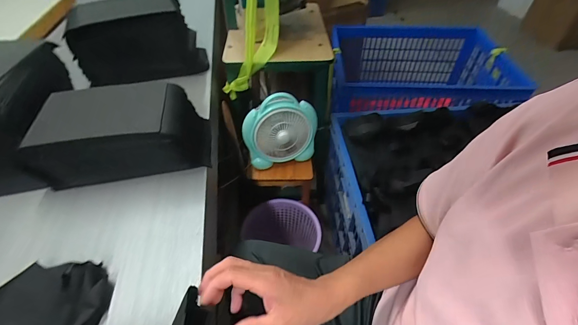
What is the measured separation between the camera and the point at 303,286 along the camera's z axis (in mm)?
334

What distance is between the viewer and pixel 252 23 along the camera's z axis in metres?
0.808

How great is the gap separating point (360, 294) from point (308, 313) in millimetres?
74

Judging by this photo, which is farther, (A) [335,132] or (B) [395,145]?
(A) [335,132]

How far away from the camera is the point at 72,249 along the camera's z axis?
0.475m

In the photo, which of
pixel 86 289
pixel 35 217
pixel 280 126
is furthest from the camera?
pixel 280 126

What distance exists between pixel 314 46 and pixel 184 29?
38.7 cm

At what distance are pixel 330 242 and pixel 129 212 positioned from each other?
905 millimetres

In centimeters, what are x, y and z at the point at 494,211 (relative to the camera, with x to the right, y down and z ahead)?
(17.2, 4.1, 24.6)

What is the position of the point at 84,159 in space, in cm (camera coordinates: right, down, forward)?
(-35.6, -0.5, 51.3)

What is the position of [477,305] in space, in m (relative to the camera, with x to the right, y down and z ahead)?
(0.148, 0.112, 0.231)

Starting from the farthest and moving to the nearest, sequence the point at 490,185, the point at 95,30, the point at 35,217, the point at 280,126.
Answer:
the point at 280,126 > the point at 95,30 > the point at 35,217 > the point at 490,185

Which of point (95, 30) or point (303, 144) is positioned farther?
point (303, 144)

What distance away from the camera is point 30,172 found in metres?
0.522

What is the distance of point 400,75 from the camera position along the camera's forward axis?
1820 mm

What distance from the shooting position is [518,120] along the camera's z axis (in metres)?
0.252

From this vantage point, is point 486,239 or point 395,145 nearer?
point 486,239

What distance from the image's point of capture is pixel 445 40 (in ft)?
5.501

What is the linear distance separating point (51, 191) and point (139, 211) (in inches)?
7.69

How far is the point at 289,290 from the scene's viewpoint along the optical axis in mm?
323

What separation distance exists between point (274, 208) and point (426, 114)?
2.101ft

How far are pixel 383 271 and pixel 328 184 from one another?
92.7 centimetres

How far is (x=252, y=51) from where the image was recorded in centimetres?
84.5
